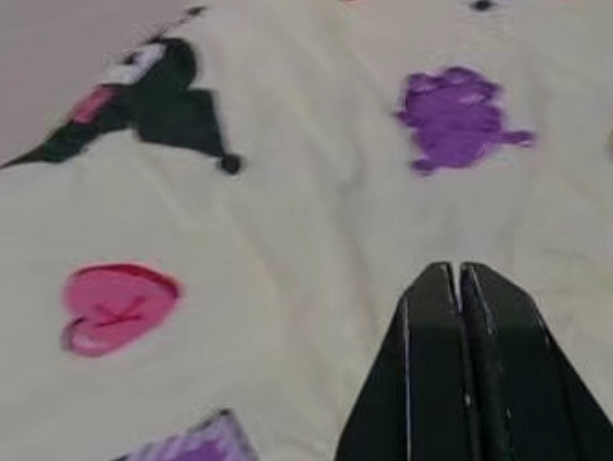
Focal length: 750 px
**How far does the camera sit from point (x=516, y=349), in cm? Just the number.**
8.1

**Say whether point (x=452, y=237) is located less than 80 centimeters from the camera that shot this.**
yes

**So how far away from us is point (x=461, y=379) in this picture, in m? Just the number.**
0.081

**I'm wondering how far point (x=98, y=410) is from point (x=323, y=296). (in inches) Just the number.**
5.4

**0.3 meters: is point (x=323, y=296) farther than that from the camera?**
yes

